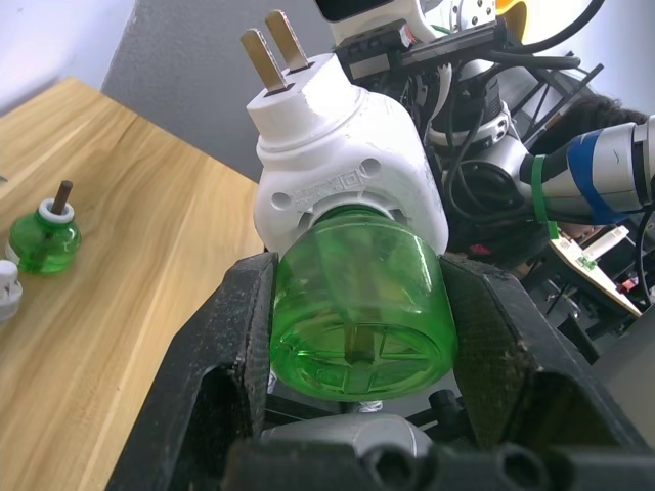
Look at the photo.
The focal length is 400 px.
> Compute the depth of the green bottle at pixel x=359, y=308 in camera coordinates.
Approximately 8 cm.
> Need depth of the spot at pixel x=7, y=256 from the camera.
Approximately 23 cm.
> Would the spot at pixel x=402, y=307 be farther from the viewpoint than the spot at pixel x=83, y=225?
No.
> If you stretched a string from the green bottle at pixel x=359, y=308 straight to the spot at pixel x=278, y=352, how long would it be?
Approximately 2 cm.
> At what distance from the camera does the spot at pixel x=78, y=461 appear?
Approximately 19 cm.
